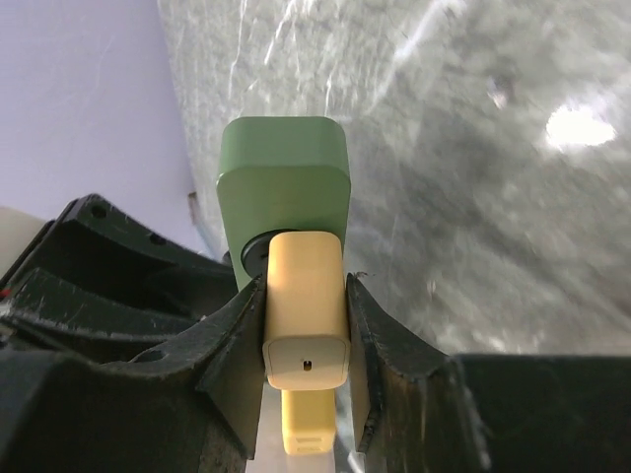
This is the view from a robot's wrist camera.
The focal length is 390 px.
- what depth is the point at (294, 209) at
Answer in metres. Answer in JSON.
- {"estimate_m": 0.137}
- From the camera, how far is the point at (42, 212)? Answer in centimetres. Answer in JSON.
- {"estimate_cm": 61.7}
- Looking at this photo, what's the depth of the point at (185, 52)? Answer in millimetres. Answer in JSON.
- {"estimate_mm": 450}
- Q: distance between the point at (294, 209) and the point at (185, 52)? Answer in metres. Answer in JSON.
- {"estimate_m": 0.403}
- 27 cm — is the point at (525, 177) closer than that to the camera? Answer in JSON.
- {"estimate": true}
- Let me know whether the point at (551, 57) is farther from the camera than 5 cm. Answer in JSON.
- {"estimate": true}
